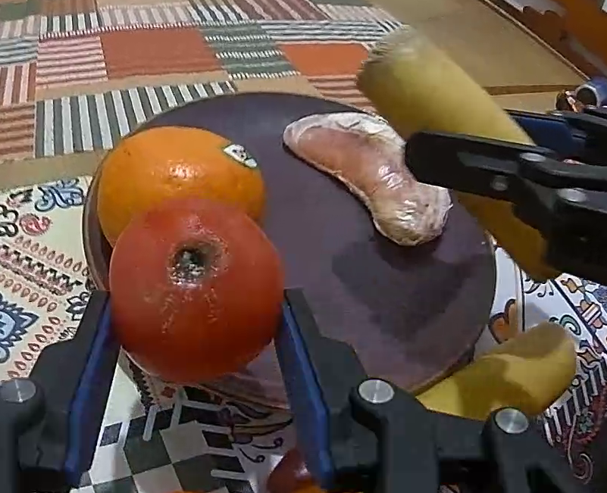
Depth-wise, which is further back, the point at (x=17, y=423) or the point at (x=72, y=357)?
The point at (x=72, y=357)
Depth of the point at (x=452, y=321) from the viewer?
19.6 cm
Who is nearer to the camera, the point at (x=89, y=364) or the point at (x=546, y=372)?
The point at (x=89, y=364)
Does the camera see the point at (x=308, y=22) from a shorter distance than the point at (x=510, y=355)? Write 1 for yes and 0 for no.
0
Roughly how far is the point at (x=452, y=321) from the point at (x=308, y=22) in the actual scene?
83.5 cm
